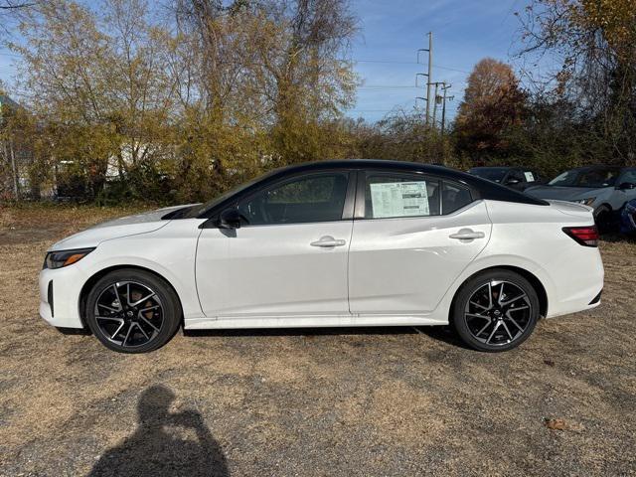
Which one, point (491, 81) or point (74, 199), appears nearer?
point (74, 199)

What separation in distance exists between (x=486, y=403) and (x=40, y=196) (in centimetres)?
1347

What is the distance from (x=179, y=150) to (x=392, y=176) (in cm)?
1036

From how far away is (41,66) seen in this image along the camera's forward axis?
12.1 metres

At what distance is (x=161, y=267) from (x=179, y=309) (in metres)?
0.38

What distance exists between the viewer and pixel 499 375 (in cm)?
350

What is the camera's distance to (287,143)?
13680mm

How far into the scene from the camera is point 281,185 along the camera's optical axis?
12.6 ft

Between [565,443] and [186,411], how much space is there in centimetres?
228

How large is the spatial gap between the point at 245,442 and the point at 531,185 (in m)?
10.9

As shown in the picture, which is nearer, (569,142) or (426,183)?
(426,183)

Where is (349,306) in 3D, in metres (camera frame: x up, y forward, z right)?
(-0.54, 3.73, 0.25)

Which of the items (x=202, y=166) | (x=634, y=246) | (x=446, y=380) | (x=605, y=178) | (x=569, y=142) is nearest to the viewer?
(x=446, y=380)

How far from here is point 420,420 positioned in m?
2.93

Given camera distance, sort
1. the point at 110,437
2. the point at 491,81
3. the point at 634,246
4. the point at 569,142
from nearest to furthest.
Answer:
the point at 110,437 → the point at 634,246 → the point at 569,142 → the point at 491,81

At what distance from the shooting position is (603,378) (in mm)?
3467

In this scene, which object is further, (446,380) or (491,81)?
(491,81)

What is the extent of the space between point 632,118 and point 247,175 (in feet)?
39.4

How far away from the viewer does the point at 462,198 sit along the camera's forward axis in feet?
12.4

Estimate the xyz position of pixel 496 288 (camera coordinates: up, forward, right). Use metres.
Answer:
(-0.40, 3.77, 1.42)

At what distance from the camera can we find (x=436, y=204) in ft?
12.4

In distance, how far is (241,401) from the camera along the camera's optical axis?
3.14m

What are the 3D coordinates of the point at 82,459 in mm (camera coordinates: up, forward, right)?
(-1200, 2566, -1276)
